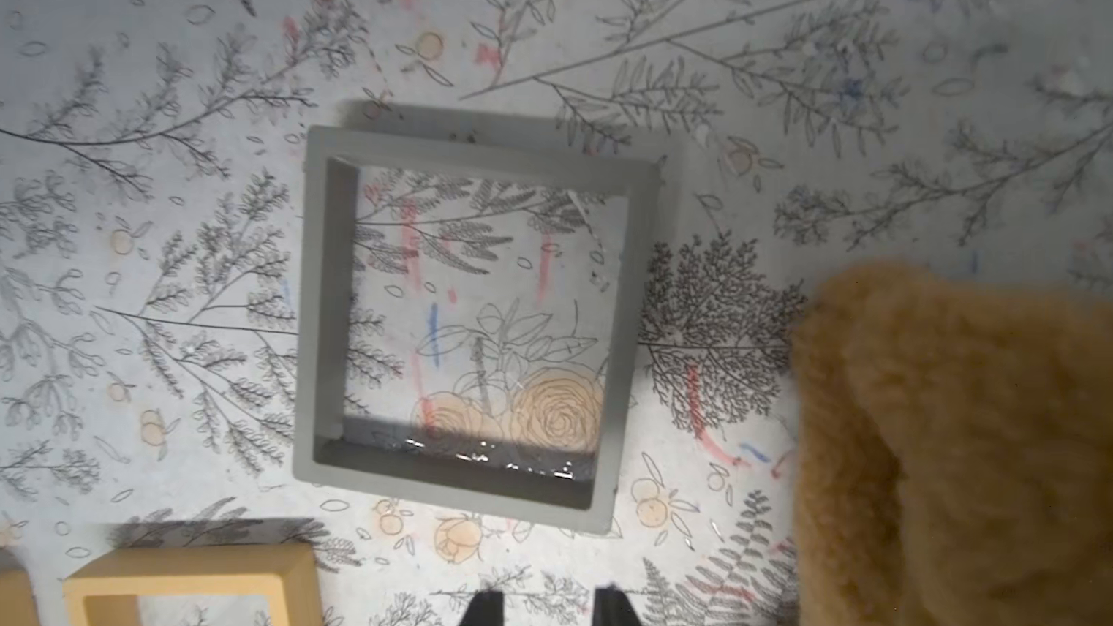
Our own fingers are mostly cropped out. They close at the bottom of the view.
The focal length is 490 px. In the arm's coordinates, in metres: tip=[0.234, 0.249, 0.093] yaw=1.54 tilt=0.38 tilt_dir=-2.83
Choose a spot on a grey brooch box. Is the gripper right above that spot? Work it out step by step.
Grey brooch box: pixel (448, 481)
Spot straight below the gripper: (580, 463)
Offset right in the image ≈ -0.044 m
Offset up in the image ≈ -0.003 m
Image right, in the arm's axes = (cos(yaw), sin(yaw)) = (cos(1.54), sin(1.54)) = (0.031, 1.000)
Image up, in the arm's axes = (-sin(yaw), cos(yaw)) = (-1.000, 0.031)
Move = offset right · image right + offset up · image up = -0.044 · (0.031, 1.000) + (-0.003) · (-1.000, 0.031) = (0.002, -0.044) m
Target = tip + move = (0.234, 0.249) + (0.002, -0.044) = (0.236, 0.205) m
Distance to move = √(0.002² + (-0.044)²) = 0.044 m
Lined up (within 0.02 m)? 0.044 ≥ 0.02, so no
